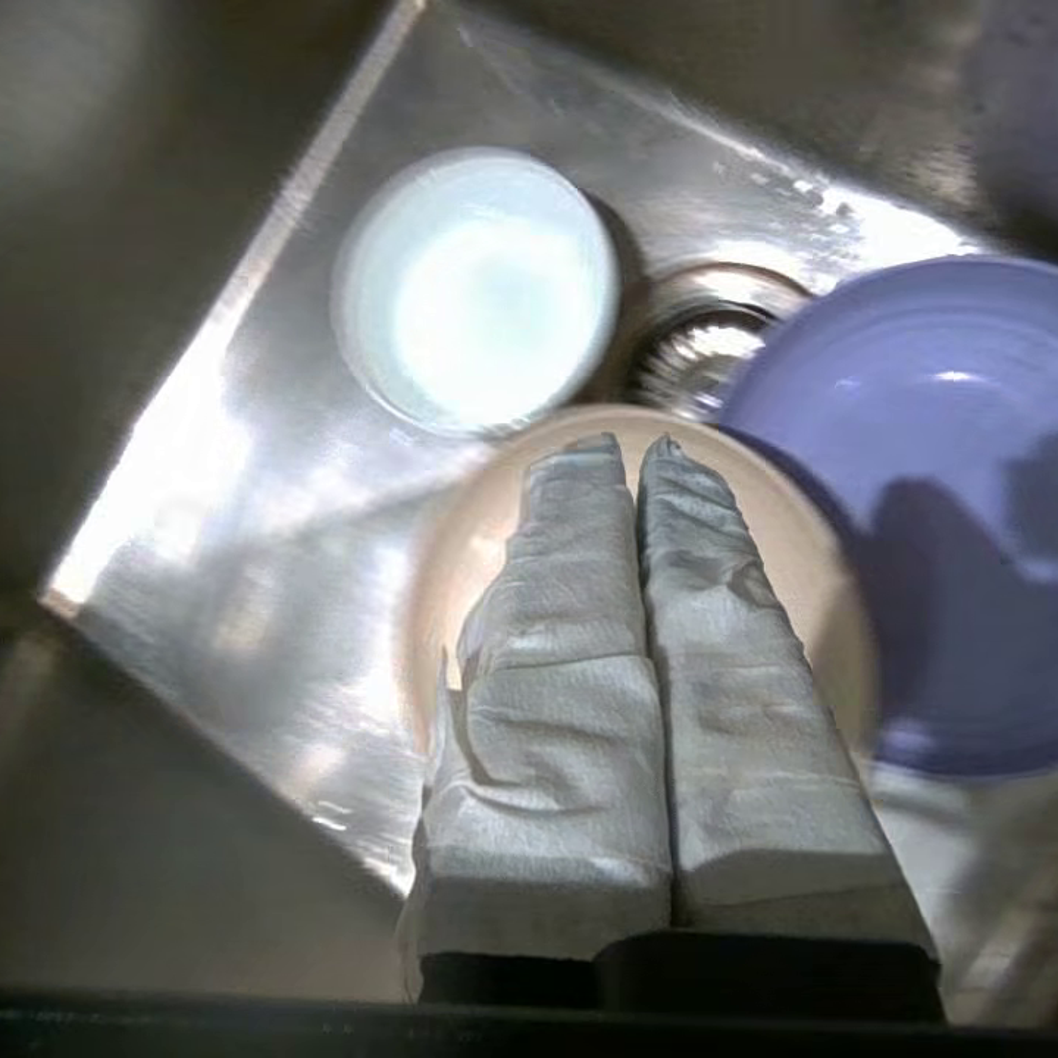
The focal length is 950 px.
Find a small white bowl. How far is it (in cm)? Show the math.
Pixel: (475, 269)
Opposite edges: (373, 395), (577, 191)
Apparent size = √((577 - 373)² + (395 - 191)²) = 288 px
True size ≈ 11.7 cm
Depth = focal length · true size / apparent size = 950 · 11.7 / 288 = 38.6 cm
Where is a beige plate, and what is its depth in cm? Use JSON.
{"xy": [462, 560], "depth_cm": 39.1}
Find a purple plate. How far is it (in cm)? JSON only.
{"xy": [997, 416], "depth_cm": 36.8}
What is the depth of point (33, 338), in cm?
40.5
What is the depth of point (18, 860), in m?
0.329
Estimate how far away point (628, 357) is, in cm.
41.7
